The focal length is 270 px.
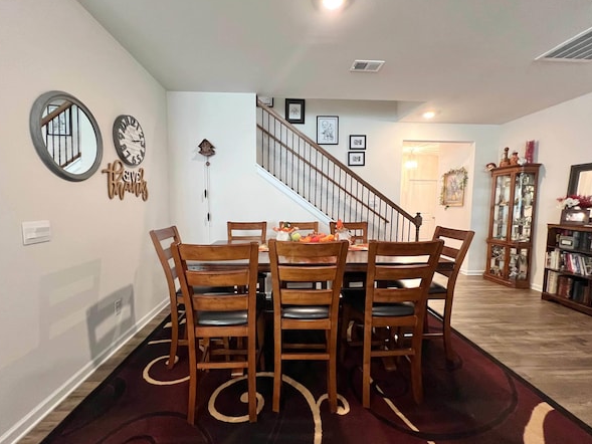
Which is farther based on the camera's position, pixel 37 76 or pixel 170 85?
pixel 170 85

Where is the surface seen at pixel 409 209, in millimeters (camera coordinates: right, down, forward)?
(2645, -286, 6313)

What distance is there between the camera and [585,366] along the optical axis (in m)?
2.09

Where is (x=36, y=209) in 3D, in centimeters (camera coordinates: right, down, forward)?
(-149, -7, 151)

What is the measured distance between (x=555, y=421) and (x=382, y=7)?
9.18 feet

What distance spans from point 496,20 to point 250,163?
2.67 m

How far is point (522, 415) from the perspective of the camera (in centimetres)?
160

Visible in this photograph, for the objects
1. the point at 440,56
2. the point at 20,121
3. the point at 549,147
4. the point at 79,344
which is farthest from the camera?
the point at 549,147

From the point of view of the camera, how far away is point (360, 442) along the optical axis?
139cm

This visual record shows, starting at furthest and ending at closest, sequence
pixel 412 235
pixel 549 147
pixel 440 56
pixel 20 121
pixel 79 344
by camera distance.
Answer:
pixel 412 235 > pixel 549 147 > pixel 440 56 > pixel 79 344 > pixel 20 121

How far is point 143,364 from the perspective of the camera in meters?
2.03

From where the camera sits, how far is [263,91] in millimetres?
3414

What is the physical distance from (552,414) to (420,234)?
16.3 ft

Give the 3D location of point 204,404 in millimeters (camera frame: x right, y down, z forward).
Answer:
(-573, 1140, 1633)

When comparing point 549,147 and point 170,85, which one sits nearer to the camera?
point 170,85

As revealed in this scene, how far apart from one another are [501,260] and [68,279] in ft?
17.8

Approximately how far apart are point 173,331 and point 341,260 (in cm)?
143

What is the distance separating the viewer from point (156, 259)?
2.96 metres

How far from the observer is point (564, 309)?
10.6 ft

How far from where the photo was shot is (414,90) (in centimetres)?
329

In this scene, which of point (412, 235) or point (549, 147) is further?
point (412, 235)

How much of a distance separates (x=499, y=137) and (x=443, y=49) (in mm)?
3145

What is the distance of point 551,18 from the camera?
6.55 ft
